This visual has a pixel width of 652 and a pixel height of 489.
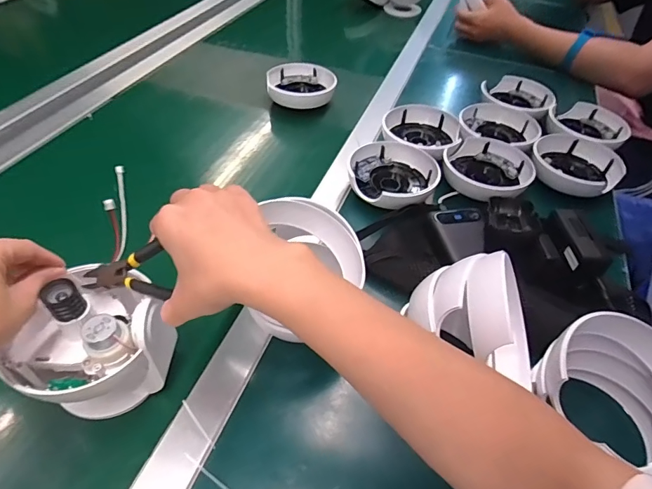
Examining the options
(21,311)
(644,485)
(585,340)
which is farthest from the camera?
(585,340)

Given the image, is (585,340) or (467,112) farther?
(467,112)

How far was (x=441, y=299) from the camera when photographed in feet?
1.017

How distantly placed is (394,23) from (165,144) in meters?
0.750

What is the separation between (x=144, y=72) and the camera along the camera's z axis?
2.585 feet

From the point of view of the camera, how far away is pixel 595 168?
23.92 inches

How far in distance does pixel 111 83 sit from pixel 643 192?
1174 mm

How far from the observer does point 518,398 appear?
0.711 ft

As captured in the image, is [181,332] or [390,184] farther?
[390,184]

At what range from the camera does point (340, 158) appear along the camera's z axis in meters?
0.618

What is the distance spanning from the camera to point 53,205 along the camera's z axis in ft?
2.053

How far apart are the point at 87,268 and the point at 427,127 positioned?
0.511 m

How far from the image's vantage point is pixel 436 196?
57.2 centimetres

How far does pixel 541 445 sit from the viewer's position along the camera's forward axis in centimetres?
20.1

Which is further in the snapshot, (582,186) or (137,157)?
(137,157)

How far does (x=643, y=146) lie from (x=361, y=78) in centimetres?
70.0

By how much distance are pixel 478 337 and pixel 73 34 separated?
1777 mm

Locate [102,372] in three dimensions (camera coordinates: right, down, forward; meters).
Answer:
(-0.162, 0.093, 0.295)

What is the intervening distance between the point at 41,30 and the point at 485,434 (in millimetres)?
1804

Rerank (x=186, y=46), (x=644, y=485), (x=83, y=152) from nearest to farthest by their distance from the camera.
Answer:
(x=644, y=485)
(x=83, y=152)
(x=186, y=46)

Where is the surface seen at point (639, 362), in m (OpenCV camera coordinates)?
(0.261, 0.099, 0.343)

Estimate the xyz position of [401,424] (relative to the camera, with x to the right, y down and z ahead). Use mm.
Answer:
(42, 100, 223)

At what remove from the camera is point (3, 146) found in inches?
23.89
